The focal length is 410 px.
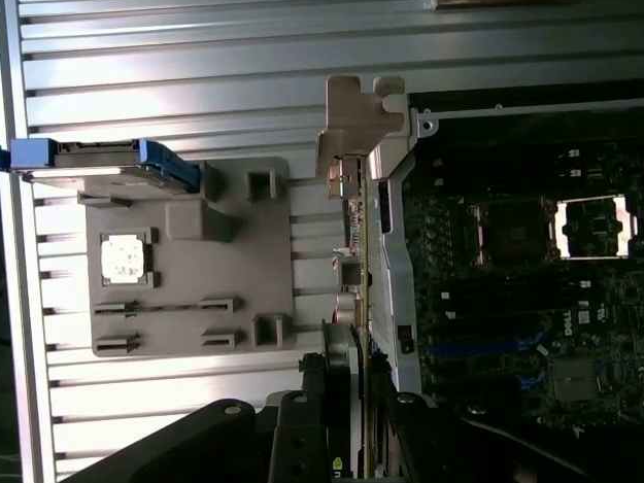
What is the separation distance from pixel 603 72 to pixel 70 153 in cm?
53.5

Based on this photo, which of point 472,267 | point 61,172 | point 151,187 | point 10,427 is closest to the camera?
point 61,172

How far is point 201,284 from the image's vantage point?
435 mm

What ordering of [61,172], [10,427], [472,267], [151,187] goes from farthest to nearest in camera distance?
[10,427], [472,267], [151,187], [61,172]

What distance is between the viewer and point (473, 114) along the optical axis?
278mm

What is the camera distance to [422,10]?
0.451 meters

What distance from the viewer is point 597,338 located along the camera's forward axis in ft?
1.397

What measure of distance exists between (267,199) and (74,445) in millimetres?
346

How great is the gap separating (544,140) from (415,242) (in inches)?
6.50

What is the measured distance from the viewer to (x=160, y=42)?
44.6 centimetres

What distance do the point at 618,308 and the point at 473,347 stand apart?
0.539 feet

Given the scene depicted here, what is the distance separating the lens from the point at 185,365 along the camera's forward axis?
0.441 m

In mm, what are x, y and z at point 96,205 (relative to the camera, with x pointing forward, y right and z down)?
(414, -231, -37)

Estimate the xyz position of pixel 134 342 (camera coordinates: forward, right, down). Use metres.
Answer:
(0.429, -0.200, 0.108)

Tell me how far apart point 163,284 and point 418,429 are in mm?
394

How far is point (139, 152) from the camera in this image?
0.941 feet

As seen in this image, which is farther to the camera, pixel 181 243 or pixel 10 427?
pixel 10 427

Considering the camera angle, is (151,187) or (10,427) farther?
(10,427)

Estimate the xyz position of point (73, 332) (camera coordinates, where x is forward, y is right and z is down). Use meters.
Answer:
(0.441, -0.273, 0.100)

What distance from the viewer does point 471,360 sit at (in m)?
0.424

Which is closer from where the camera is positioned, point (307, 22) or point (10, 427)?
point (307, 22)

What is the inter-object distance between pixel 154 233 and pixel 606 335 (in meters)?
0.495

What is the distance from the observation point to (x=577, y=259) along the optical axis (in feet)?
1.386
